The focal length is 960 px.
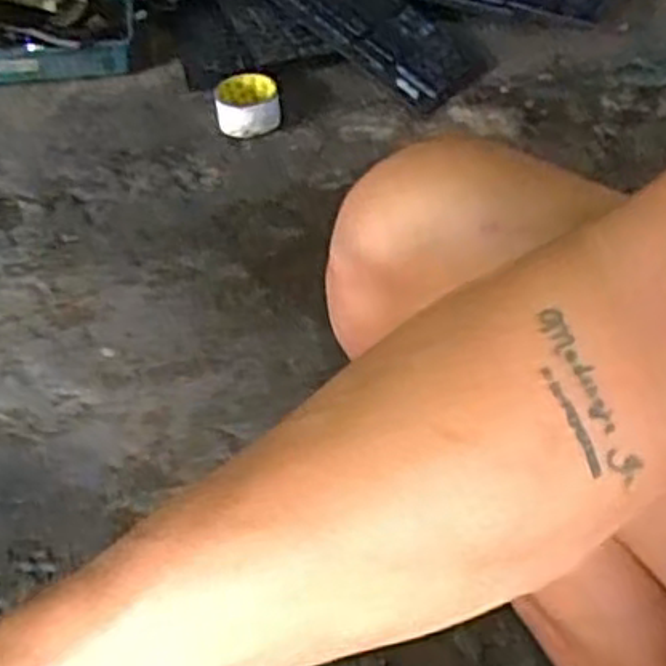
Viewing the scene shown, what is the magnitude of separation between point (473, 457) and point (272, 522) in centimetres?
6.3

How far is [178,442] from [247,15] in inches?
27.50

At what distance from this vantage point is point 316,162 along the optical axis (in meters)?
1.186

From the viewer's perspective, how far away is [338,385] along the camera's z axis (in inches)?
12.48

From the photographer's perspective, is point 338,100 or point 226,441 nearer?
point 226,441

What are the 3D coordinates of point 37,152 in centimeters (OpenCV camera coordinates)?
(-38.6, -23.4, 122.1)

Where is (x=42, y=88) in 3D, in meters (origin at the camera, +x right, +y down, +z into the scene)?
(-0.401, -0.335, 1.277)

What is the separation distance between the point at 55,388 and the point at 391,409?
0.707m

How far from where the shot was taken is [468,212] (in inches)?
15.60

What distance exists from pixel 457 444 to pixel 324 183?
2.929 feet

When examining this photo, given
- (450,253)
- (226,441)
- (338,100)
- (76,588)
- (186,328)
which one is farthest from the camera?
(338,100)

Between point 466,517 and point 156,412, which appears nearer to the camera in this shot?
point 466,517

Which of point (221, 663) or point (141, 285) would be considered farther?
point (141, 285)

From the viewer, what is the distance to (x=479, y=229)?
394 millimetres

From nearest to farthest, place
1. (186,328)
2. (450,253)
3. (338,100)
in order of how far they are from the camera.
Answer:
(450,253) → (186,328) → (338,100)

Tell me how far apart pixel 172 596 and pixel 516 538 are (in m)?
0.105

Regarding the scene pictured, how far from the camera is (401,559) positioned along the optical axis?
0.985 feet

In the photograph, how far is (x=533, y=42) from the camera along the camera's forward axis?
1316 mm

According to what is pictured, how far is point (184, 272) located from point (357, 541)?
2.596 ft

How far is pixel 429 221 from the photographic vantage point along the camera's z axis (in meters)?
0.397

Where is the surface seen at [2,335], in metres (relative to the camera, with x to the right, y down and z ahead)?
(-0.342, 0.002, 0.989)

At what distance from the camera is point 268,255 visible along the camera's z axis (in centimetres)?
106.7

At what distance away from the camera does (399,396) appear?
0.992 ft
